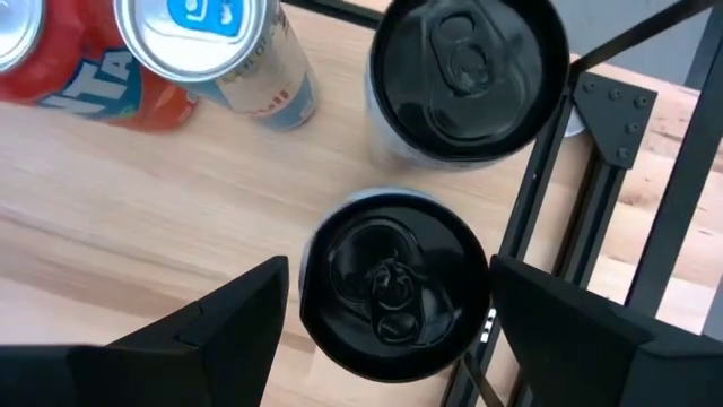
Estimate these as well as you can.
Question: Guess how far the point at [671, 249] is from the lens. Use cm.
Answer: 12.5 centimeters

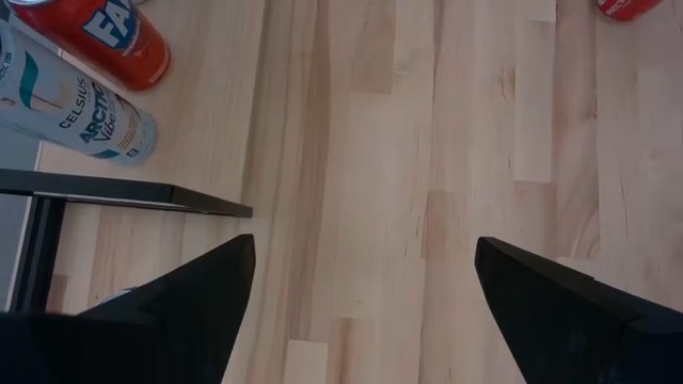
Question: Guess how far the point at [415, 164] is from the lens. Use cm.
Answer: 37.3 centimeters

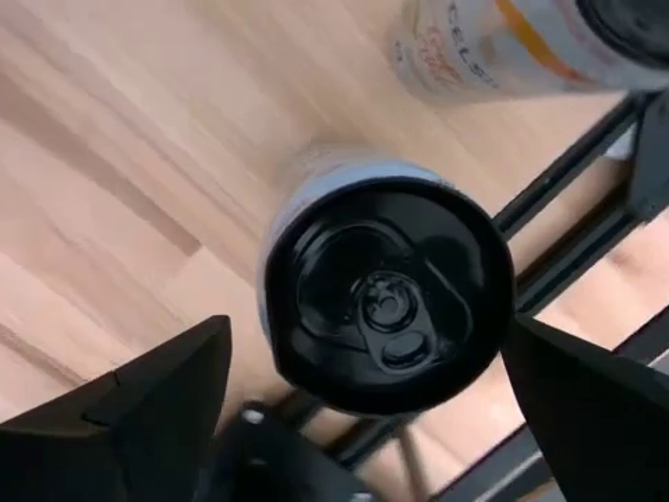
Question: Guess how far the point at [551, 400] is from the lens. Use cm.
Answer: 8.7 centimeters

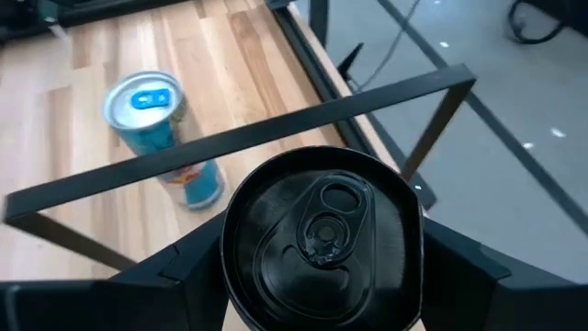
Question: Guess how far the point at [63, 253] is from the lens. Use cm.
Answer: 27.7 centimeters

